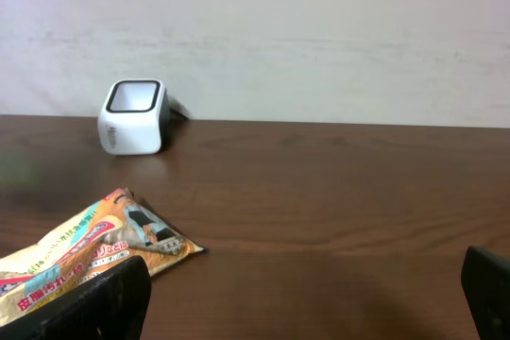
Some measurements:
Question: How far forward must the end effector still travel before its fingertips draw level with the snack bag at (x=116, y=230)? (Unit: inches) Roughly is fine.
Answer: Approximately 6in.

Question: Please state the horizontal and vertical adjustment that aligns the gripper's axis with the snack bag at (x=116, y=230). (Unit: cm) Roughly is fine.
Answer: It's 17cm left and 10cm down.

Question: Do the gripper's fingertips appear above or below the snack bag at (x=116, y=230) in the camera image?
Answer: In the camera image, the gripper's fingertips are below the snack bag at (x=116, y=230).

